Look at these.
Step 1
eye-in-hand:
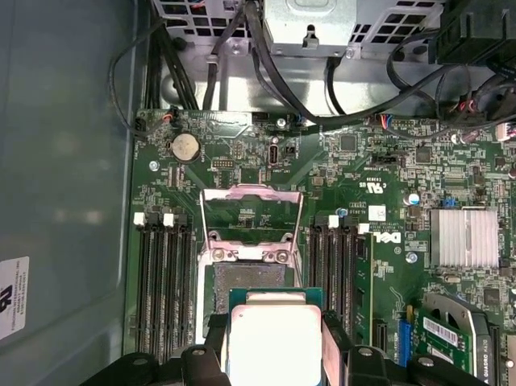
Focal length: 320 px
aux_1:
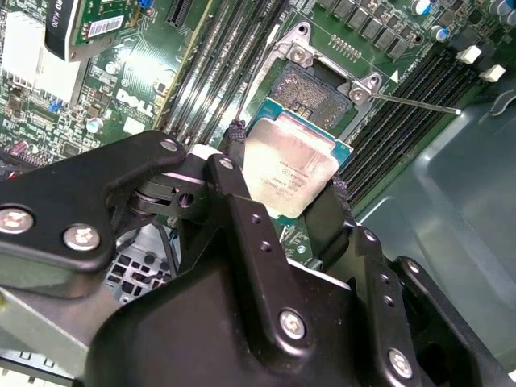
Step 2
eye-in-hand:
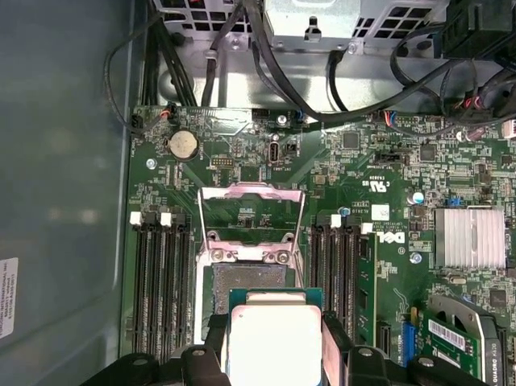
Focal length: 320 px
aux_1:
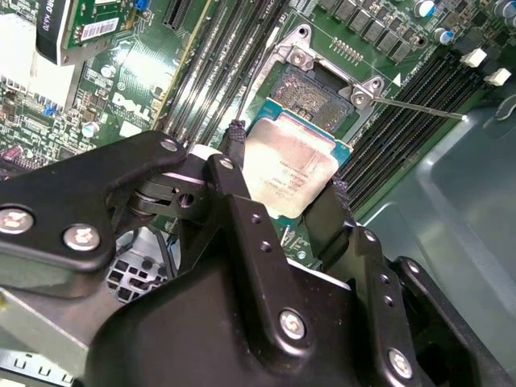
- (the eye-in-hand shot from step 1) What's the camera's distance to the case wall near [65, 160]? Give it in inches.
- Around 6.2 in
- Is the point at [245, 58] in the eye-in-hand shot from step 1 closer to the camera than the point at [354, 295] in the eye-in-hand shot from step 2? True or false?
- False
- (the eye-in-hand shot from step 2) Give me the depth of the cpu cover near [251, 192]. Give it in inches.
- Around 9.2 in
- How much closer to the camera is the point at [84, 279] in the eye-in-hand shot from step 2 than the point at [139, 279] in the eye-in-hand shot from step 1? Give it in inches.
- 1.9 in
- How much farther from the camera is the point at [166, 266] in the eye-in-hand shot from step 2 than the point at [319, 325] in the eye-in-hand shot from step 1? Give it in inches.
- 3.1 in
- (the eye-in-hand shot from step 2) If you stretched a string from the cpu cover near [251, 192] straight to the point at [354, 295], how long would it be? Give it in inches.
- Around 4.1 in
